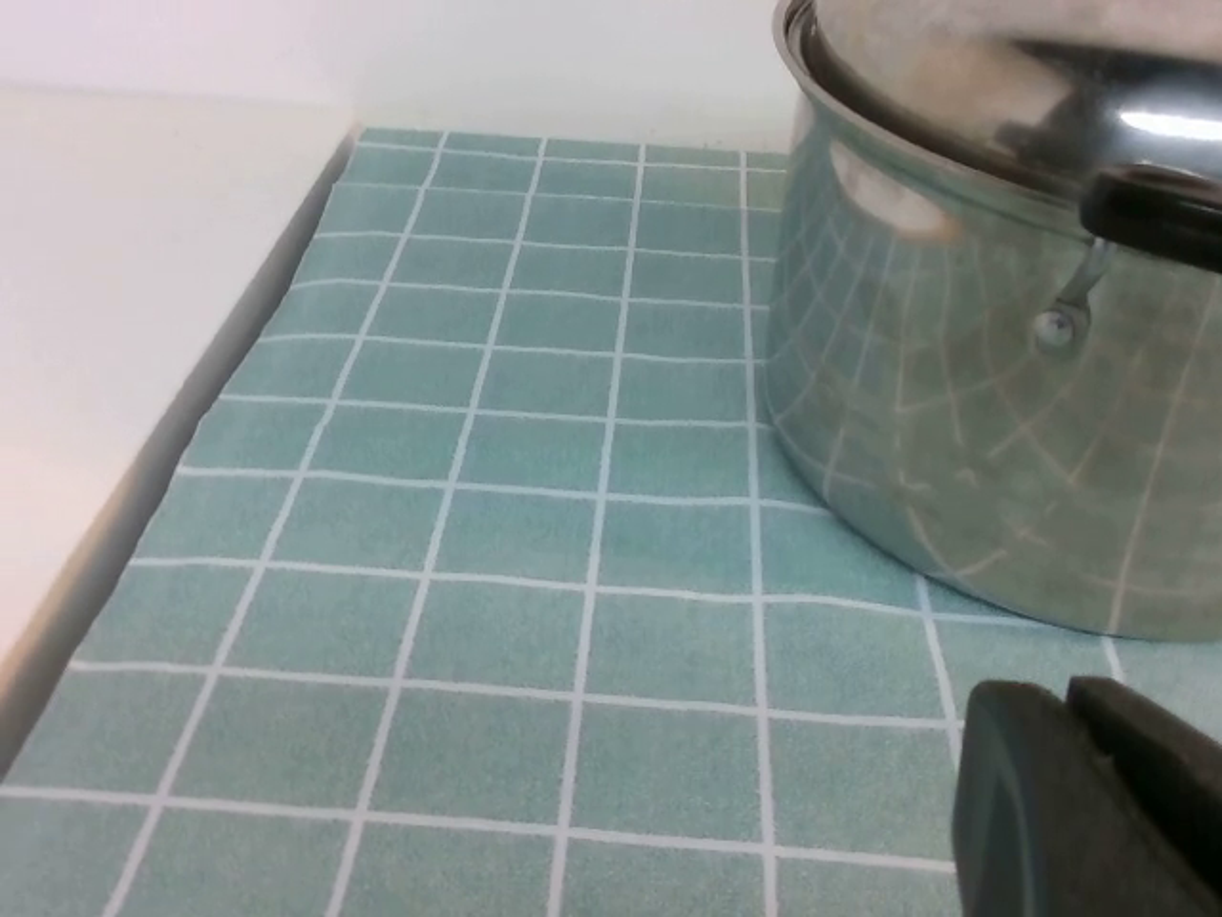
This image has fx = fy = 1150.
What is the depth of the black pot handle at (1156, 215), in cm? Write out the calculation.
True size ≈ 1.2 cm
Edges: (1146, 251), (1170, 168)
Size in pixels = √((1170 − 1146)² + (251 − 168)²) = 86 px
Depth = focal length × true size ÷ size in pixels = 1150 × 1.2 ÷ 86 = 16.0 cm
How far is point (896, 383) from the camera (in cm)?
24.6
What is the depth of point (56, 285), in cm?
35.7
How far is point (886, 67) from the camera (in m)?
0.23
